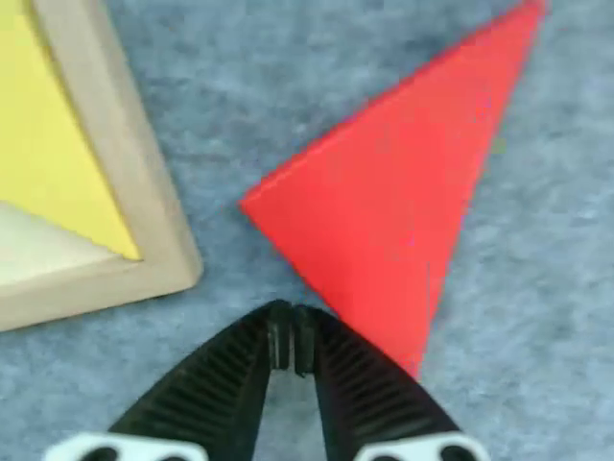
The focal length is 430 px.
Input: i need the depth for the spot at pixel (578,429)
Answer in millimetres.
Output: Estimated at 134 mm.
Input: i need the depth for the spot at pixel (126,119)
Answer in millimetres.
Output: Estimated at 88 mm.
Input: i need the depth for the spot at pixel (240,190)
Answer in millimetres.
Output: Estimated at 102 mm.
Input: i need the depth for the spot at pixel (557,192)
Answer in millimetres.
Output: Estimated at 100 mm.
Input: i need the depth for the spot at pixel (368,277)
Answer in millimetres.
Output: Estimated at 105 mm.
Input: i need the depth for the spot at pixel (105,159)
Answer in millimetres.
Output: Estimated at 91 mm.
